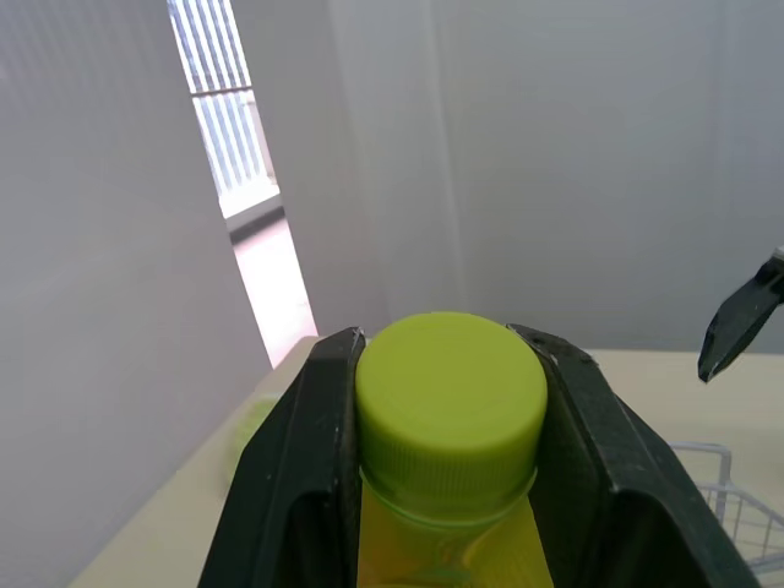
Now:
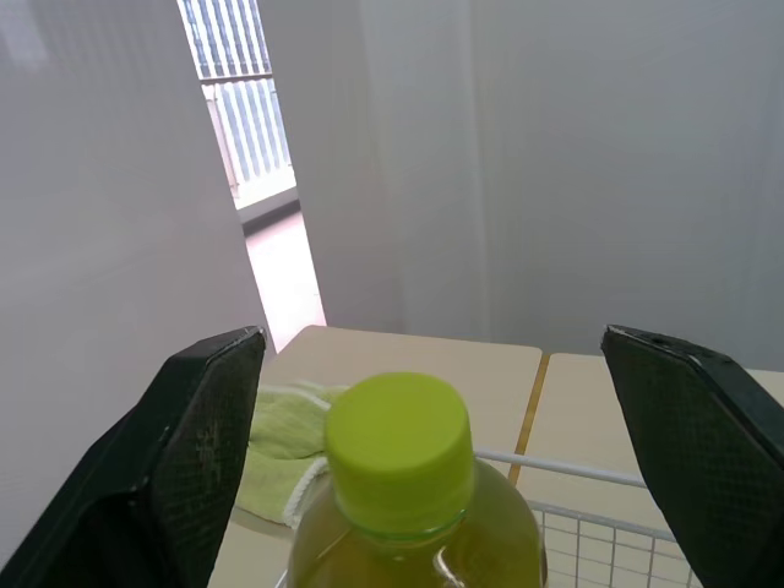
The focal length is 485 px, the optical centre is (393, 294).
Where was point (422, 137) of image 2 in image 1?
[402, 156]
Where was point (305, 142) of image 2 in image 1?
[294, 163]
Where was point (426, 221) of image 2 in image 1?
[409, 232]
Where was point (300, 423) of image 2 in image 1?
hidden
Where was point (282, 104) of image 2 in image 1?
[271, 128]
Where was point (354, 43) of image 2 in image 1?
[338, 73]
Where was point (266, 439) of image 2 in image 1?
hidden
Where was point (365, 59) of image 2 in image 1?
[348, 87]
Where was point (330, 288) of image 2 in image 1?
[320, 297]
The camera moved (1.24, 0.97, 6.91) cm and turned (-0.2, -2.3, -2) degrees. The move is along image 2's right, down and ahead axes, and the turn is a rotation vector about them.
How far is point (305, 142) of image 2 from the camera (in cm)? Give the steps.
Match in image 1: (294, 163)
Lens distortion: small
With the camera's turn undone = (294, 163) rotated by (0.2, 2.3, 2) degrees = (319, 159)
Disparity in y = 159 − 142 = 17 px
Pixels from centre = 159 − 294 = -135 px
Depth = (focal length × move down − pixels from centre × move ahead) ÷ disparity = (485 × 0.97 − (-135) × 6.91) ÷ 17 = (470.45 − (-932.85)) ÷ 17 = 1403.3 ÷ 17 = 82.5 cm
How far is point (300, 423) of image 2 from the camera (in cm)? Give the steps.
Match in image 1: hidden, so can't triangulate
Depth ≈ 50.9 cm
